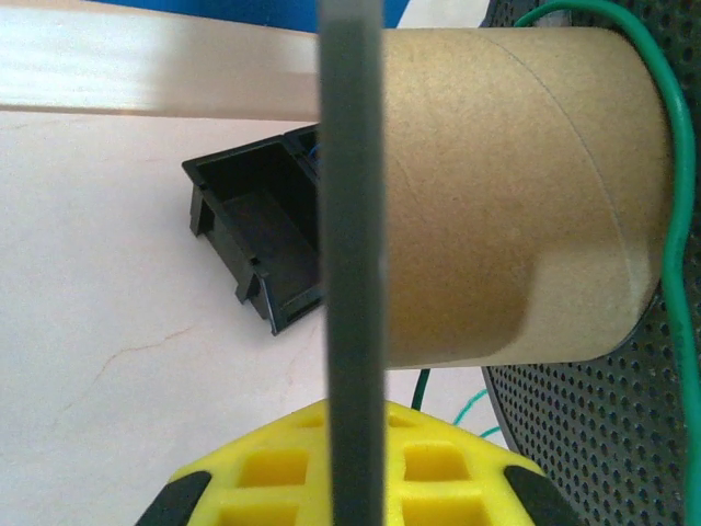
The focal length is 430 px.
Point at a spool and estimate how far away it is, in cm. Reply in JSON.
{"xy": [529, 156], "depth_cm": 7.6}
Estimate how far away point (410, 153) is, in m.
0.07
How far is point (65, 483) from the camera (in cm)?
31.7
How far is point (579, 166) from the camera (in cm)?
7.7
